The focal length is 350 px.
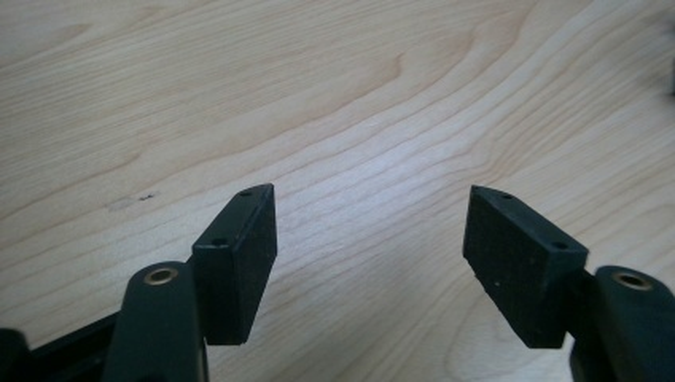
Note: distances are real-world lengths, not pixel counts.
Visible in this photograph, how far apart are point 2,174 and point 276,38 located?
131 millimetres

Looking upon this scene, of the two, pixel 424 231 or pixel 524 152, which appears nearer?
pixel 424 231

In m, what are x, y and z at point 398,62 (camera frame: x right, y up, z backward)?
(0.032, 0.067, -0.179)

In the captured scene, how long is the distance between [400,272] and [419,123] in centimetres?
7.2

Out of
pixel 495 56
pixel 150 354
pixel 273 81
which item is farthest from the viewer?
pixel 495 56

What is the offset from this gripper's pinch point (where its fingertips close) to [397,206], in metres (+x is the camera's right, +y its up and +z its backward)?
(0.014, 0.002, -0.023)

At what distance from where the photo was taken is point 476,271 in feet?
0.325

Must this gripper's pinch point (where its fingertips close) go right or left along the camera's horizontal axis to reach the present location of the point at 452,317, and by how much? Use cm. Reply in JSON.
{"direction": "right", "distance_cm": 3.0}

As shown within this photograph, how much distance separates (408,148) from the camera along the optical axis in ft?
0.497

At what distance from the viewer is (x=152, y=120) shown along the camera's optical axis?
15.0 cm

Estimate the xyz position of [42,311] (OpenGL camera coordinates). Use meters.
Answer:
(-0.094, -0.038, -0.109)

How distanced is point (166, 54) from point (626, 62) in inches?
9.79

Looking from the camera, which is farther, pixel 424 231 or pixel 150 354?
pixel 424 231

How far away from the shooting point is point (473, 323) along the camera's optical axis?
0.382ft

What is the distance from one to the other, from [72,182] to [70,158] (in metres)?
0.012

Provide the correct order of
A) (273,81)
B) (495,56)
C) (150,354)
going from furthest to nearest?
(495,56), (273,81), (150,354)

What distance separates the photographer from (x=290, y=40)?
0.181 meters

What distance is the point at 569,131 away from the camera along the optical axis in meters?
0.164

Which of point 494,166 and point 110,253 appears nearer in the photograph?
point 110,253

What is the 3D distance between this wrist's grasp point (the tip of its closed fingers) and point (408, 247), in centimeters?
2.6

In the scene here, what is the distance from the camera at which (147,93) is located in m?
0.157

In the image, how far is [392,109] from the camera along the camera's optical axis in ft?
0.533

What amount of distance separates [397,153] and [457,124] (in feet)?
0.115

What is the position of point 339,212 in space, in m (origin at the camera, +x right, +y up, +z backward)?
(0.001, -0.008, -0.134)

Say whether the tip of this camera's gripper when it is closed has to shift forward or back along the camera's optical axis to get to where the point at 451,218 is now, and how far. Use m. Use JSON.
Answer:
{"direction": "forward", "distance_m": 0.022}

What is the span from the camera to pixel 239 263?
0.233 feet

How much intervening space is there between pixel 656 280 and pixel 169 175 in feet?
0.481
